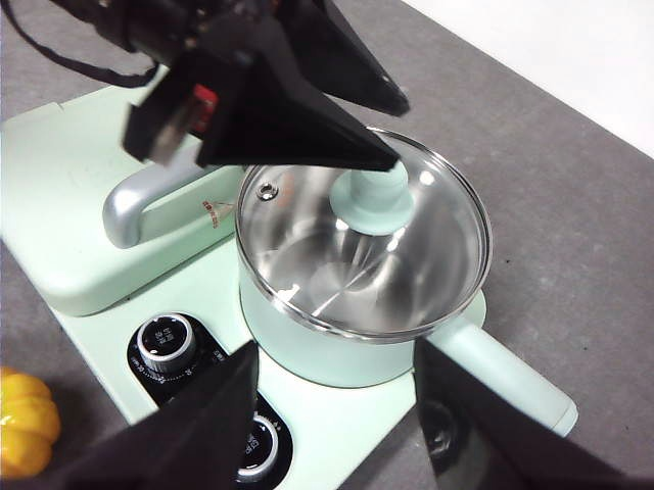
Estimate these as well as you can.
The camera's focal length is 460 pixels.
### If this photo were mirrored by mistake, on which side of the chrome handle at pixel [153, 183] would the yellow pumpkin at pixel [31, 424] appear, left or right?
right

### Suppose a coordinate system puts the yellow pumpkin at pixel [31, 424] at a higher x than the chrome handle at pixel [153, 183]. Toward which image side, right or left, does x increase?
left

